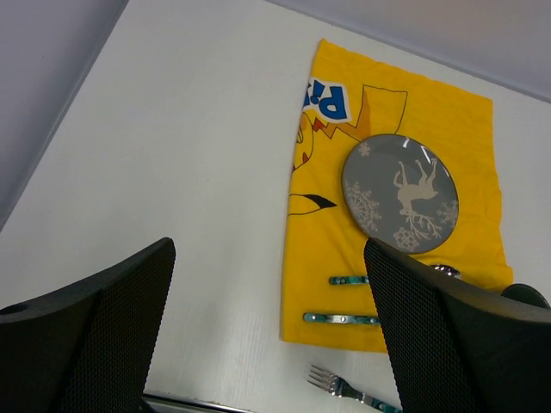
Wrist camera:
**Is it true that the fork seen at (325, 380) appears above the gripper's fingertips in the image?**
No.

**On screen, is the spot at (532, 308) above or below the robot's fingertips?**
Below.

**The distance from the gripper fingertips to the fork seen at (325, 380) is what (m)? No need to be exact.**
0.38m.

